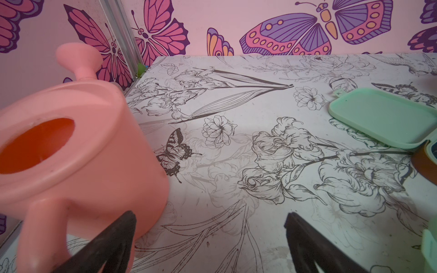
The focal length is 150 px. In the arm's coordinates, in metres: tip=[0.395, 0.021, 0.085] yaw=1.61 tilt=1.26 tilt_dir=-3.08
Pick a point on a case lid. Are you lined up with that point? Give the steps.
Case lid: pixel (383, 118)
Where the gripper would land if it went straight down: (216, 247)
Error right in the picture ≈ 0.256 m
Error up in the picture ≈ 0.145 m
Picture right, in the arm's axes = (cos(yaw), sin(yaw)) = (cos(1.61), sin(1.61)) = (-0.039, 0.999)
Picture up, in the arm's axes = (-sin(yaw), cos(yaw)) = (-0.999, -0.039)
Move = error right · picture right + error up · picture up = 0.256 · (-0.039, 0.999) + 0.145 · (-0.999, -0.039) = (-0.155, 0.250) m
New position = tip + move = (0.395, 0.021) + (-0.155, 0.250) = (0.240, 0.271) m
Distance to move = √((-0.155)² + 0.250²) = 0.294 m
Lined up (within 0.02 m)? 0.294 ≥ 0.02, so no
